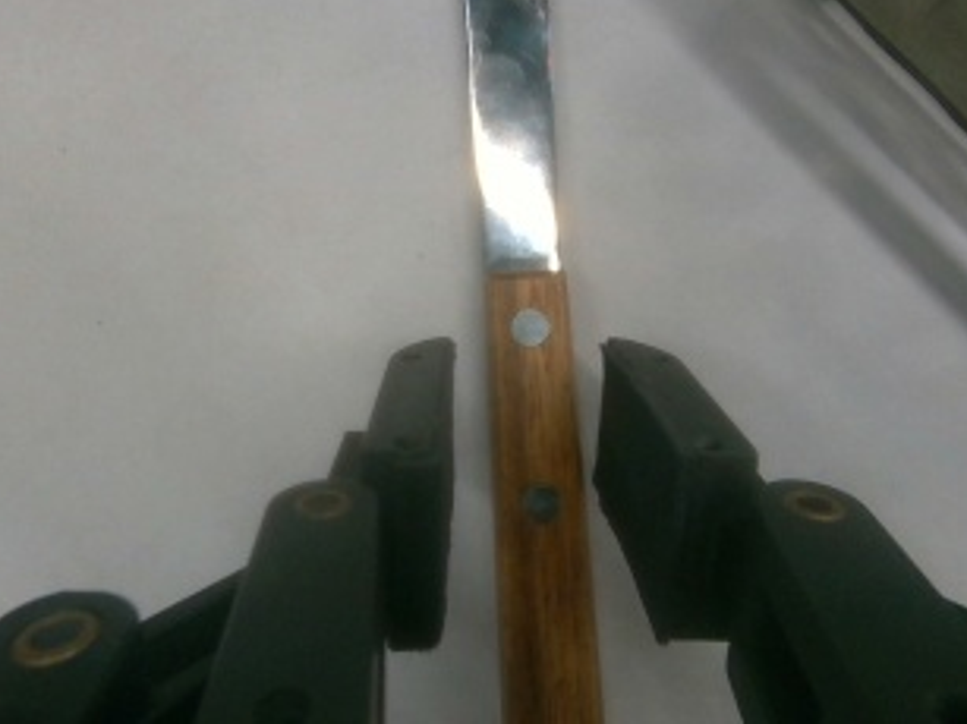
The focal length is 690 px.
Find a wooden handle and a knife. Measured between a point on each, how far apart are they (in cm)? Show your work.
Wooden handle: at (546, 609), depth: about 10.2 cm
Knife: at (543, 561), depth: about 10.2 cm
Difference across the image: about 0.7 cm
Depth difference = 10.2 - 10.2 = 0.0 cm
Distance = sqrt(difference across the image^2 + depth difference^2) = sqrt(0.7^2 + 0.0^2) = 0.7 cm
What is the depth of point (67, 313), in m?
0.123
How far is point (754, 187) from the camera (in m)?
0.122
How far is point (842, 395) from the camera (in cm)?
11.9
